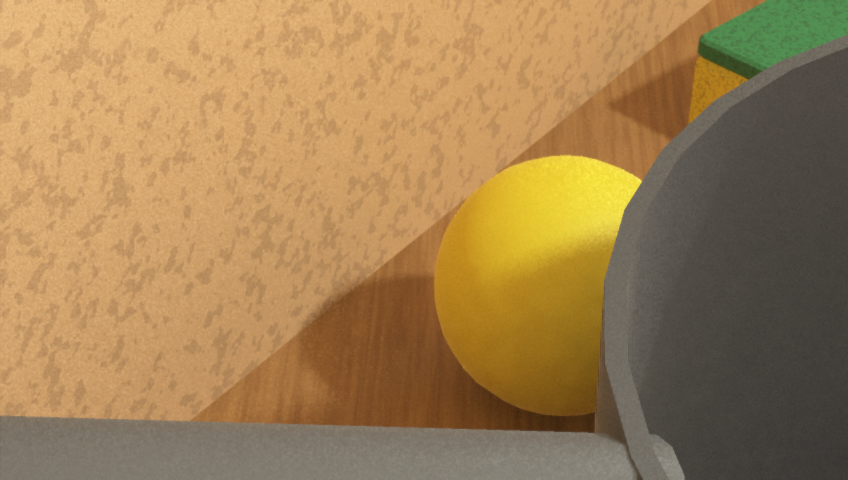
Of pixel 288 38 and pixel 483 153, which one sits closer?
pixel 288 38

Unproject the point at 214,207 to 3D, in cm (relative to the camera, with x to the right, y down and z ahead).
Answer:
(-4.4, -0.7, 35.5)

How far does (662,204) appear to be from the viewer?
254 mm

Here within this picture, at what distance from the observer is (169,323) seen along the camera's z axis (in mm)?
357

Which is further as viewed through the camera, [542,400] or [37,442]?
[542,400]

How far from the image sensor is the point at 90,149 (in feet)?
1.036

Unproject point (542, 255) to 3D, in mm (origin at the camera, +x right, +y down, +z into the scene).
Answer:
(24, 3, 346)

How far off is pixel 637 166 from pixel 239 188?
141mm

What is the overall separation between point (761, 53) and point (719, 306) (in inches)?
6.81

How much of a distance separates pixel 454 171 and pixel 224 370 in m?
0.090

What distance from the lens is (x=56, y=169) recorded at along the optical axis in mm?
310

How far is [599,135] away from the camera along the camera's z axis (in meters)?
0.474

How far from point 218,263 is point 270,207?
0.018 m

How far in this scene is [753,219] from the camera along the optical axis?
0.291 metres

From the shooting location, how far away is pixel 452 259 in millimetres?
360

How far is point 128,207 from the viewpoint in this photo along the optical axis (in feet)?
1.087

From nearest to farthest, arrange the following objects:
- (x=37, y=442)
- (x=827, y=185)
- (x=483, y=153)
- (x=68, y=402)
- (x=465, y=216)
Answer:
(x=37, y=442), (x=827, y=185), (x=68, y=402), (x=465, y=216), (x=483, y=153)

